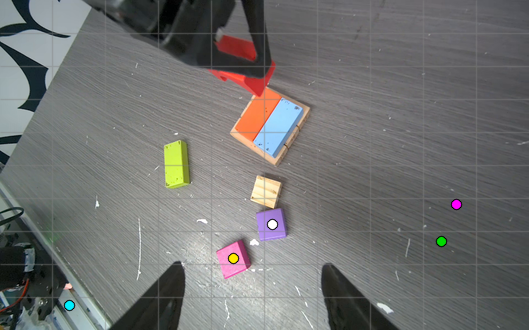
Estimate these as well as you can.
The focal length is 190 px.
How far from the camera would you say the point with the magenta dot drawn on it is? Roughly 17.2cm from the viewpoint.
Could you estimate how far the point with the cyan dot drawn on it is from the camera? Depth: 28.6cm.
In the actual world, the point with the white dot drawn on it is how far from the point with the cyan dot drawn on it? Looks like 34.8cm.
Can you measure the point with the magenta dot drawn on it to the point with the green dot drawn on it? Just about 3.5cm.
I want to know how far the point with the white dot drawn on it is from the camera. I'd estimate 20.3cm.
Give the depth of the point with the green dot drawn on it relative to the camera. Looks like 16.9cm.
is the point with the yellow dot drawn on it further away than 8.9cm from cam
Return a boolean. true
